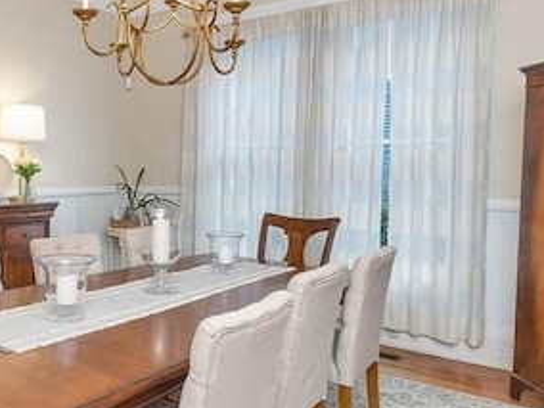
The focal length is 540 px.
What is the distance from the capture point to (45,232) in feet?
11.0

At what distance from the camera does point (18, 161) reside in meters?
3.76

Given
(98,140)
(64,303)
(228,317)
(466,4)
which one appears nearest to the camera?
(228,317)

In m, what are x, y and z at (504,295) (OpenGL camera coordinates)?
(1.35, -0.56, -3.66)

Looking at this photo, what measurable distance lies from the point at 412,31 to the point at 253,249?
1884 mm

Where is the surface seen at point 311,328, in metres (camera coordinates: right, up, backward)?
(0.11, -0.39, -1.75)

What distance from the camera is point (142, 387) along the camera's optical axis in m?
1.25

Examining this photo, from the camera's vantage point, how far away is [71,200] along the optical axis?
4247 millimetres

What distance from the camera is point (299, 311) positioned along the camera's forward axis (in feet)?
5.41

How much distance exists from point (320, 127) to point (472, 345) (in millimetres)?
1691

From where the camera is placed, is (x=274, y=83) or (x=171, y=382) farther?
(x=274, y=83)

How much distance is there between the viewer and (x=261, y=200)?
4.22 metres

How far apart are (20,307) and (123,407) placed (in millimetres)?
777

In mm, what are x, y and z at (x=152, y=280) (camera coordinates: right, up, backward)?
(-538, -342, -2326)

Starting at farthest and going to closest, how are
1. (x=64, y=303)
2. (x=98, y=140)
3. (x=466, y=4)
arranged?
(x=98, y=140)
(x=466, y=4)
(x=64, y=303)

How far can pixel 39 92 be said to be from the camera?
3937mm

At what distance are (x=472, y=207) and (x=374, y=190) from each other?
1.89ft

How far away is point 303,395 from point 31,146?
306 cm

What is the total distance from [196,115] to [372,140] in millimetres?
1443

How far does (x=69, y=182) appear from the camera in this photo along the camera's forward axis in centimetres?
425

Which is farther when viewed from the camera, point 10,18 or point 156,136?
point 156,136

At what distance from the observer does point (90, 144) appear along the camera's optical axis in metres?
4.46
